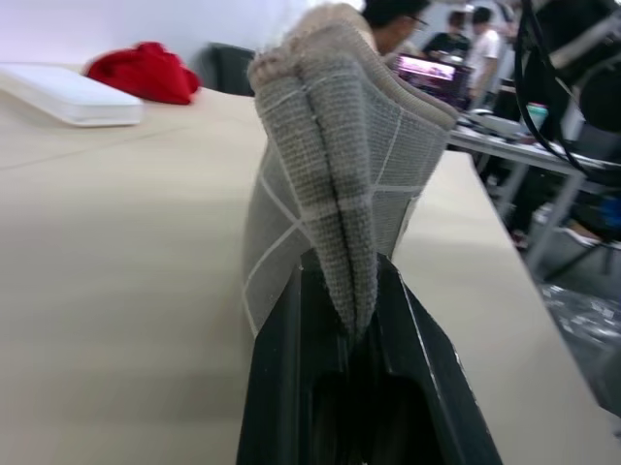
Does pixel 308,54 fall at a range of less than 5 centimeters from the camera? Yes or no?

no

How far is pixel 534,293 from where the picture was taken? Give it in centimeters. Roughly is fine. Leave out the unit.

31

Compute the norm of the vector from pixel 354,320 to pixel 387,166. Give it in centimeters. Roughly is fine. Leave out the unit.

6

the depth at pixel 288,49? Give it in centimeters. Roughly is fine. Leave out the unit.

7

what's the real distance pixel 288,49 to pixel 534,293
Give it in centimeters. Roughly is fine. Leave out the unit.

32

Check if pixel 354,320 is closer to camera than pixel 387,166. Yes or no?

yes

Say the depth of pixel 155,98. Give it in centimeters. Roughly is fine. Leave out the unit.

61

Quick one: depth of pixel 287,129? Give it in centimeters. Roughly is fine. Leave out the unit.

6

